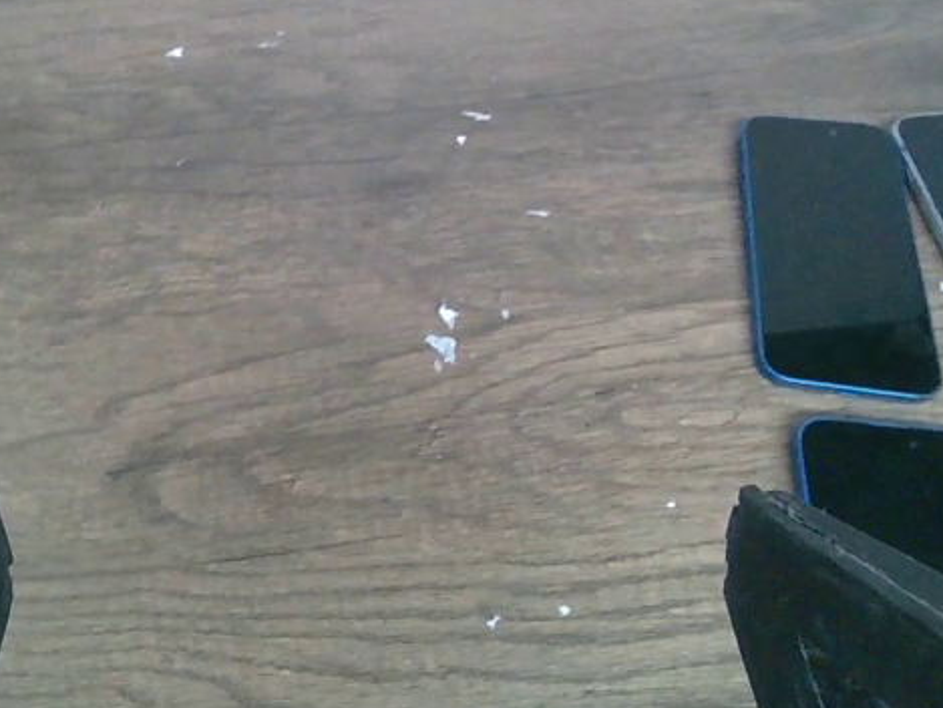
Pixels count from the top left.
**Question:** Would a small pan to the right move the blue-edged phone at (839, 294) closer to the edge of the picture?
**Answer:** no

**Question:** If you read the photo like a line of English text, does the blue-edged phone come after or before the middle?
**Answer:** after

